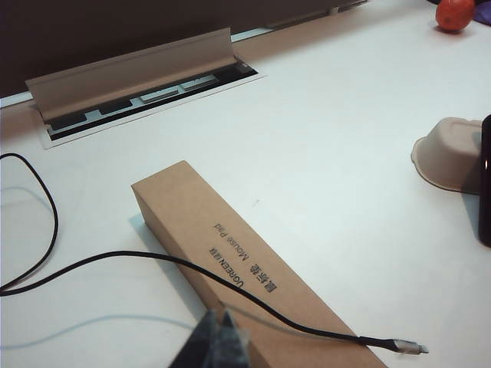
Q1. How far is the long cardboard box located at 253,280 from the end effector fingertips? Reply in plain English.
A1. Roughly 7.9 inches.

